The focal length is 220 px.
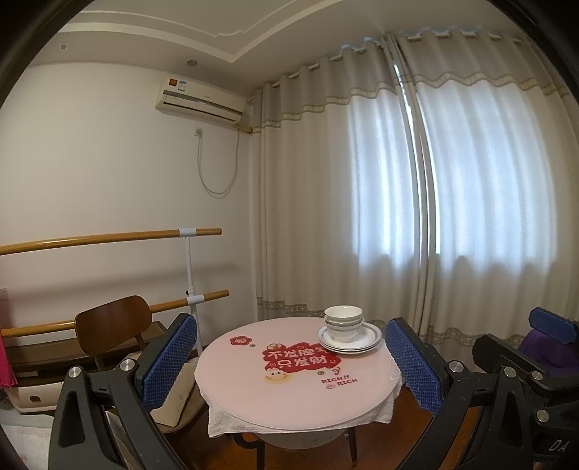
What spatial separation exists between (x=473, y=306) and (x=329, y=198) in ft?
4.162

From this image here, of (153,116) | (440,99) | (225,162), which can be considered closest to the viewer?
(440,99)

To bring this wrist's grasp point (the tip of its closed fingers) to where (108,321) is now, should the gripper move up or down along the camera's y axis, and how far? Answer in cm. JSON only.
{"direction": "down", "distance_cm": 30.6}

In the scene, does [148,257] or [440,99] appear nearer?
[440,99]

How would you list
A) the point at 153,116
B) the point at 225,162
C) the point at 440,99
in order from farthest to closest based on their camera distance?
the point at 225,162 > the point at 153,116 > the point at 440,99

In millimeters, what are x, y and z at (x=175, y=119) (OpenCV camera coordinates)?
(-1016, -1135, 1581)

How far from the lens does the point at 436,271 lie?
1167mm

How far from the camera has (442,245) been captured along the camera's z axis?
1.122 meters

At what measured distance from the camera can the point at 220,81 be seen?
1873mm

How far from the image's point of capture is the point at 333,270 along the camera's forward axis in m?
1.705

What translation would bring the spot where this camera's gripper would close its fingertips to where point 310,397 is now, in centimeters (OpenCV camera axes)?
(4.2, 29.5, 29.7)

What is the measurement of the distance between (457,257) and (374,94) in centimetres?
128.1

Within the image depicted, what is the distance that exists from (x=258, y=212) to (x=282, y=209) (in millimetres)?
362

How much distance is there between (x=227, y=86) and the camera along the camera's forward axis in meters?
1.977

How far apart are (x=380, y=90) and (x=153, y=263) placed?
2146 mm

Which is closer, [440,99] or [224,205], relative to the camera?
[440,99]

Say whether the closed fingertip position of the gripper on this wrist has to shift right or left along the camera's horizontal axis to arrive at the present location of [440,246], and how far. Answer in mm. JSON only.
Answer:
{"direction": "right", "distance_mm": 872}

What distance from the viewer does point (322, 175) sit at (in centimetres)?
172.9

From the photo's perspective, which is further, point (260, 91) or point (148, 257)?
point (260, 91)

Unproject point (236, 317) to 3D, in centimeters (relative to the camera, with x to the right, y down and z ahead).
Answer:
(-57.6, 72.4, 230.5)

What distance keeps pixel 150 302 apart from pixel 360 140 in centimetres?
203.8

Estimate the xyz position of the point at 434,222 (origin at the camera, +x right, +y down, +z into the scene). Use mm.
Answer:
(826, -150, 1129)

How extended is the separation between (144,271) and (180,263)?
0.328m

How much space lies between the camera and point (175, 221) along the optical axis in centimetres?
172.6

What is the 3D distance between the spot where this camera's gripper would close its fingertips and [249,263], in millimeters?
2308

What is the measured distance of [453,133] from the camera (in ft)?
3.165

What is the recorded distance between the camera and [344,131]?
5.079ft
